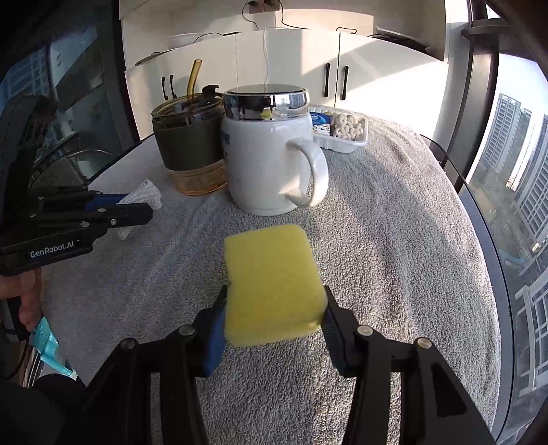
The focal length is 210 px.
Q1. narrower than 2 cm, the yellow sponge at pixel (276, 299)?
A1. no

